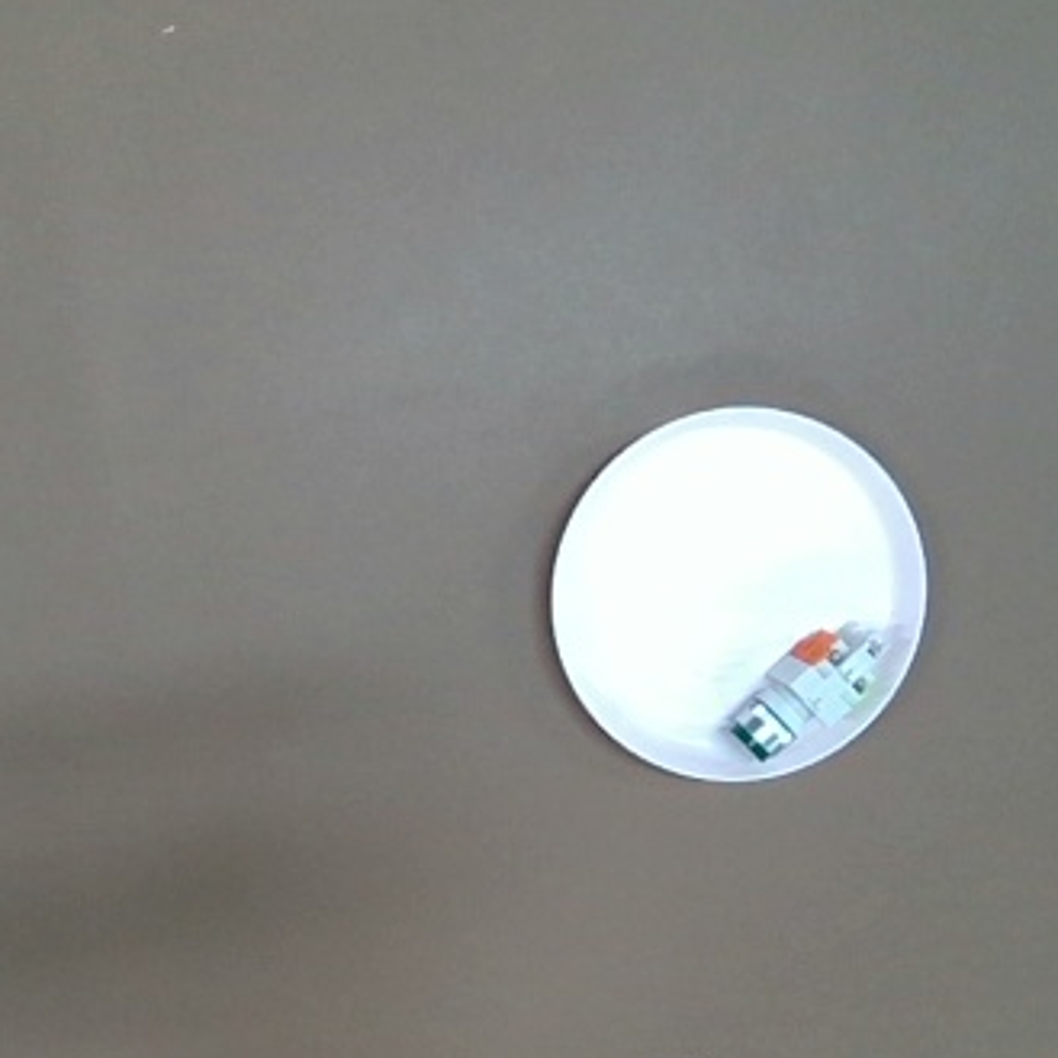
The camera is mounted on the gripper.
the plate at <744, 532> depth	61.4 cm
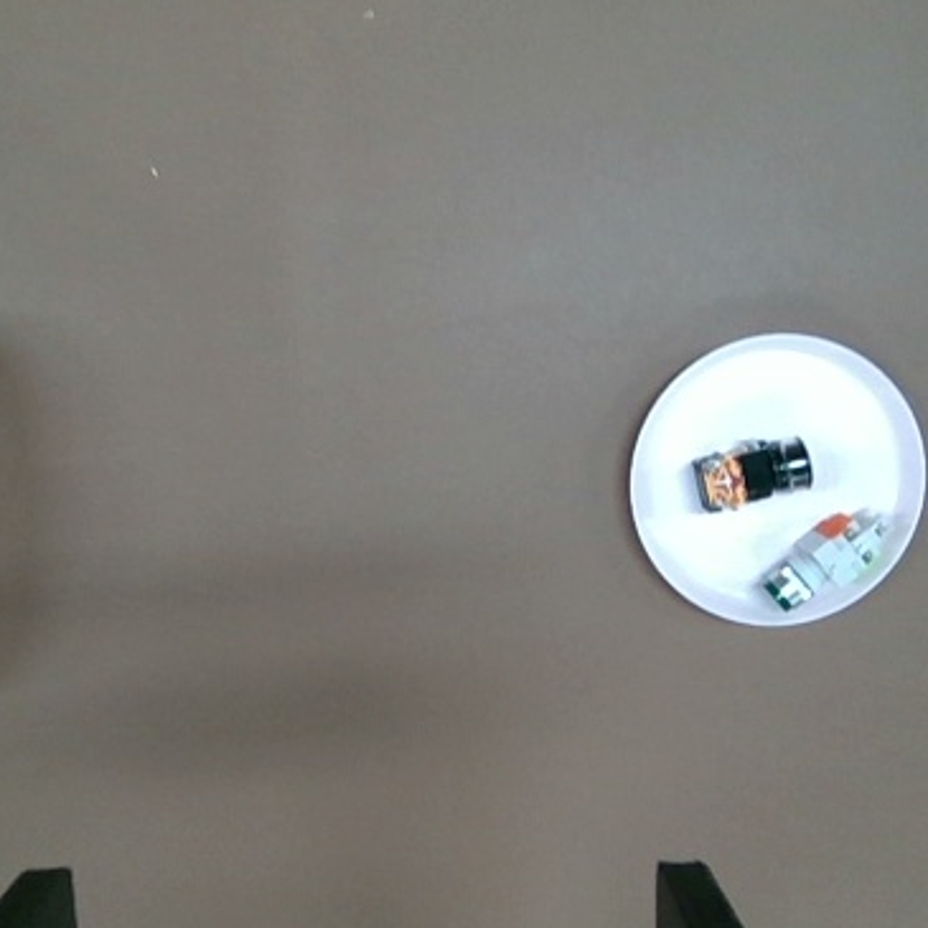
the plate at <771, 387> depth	62.0 cm
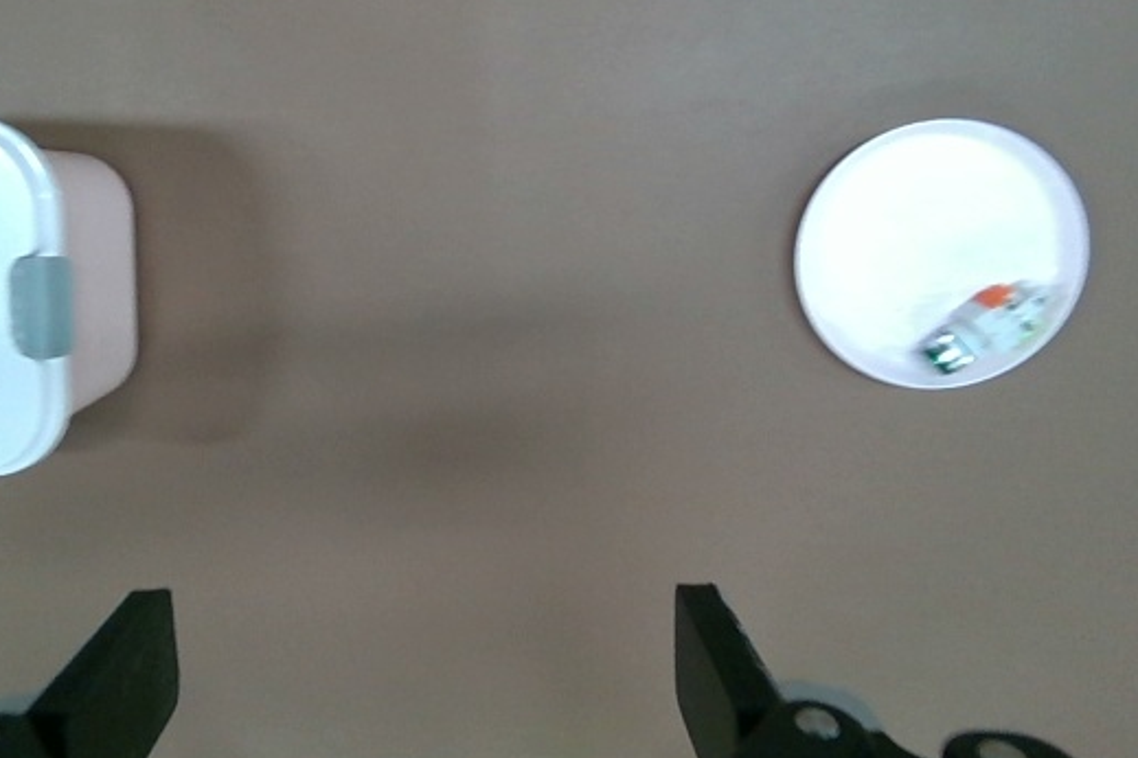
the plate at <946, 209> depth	57.8 cm
